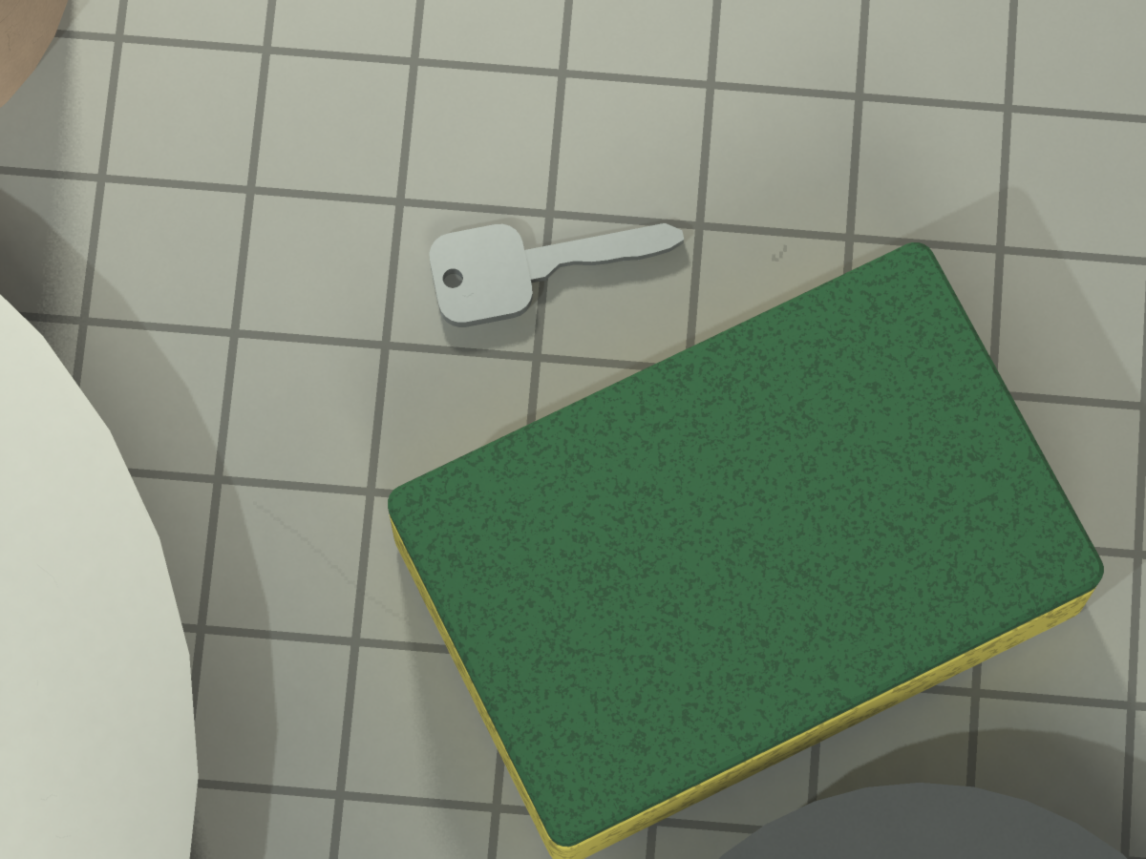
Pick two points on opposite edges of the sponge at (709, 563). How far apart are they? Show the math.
True size ≈ 11.5 cm
Edge pixels: (465, 685), (1019, 411)
Size in the image = √((1019 - 465)² + (685 - 411)²) = 618 px
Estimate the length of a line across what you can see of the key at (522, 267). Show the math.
True size ≈ 5.0 cm
Edge pixels: (435, 284), (683, 236)
Size in the image = √((683 - 435)² + (284 - 236)²) = 253 px
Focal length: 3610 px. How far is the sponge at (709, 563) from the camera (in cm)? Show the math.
Distance = focal length · true size / size in the image = 3610 · 11.5 / 618 = 67.2 cm
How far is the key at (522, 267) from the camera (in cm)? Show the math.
Distance = focal length · true size / size in the image = 3610 · 5.0 / 253 = 71.3 cm
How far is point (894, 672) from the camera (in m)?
0.659
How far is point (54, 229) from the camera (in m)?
0.712
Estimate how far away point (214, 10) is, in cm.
72.4
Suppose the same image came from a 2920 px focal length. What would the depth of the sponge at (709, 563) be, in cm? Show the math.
Distance = focal length · true size / size in the image = 2920 · 11.5 / 618 = 54.3 cm
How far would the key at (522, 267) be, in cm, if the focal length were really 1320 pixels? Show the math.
Distance = focal length · true size / size in the image = 1320 · 5.0 / 253 = 26.1 cm
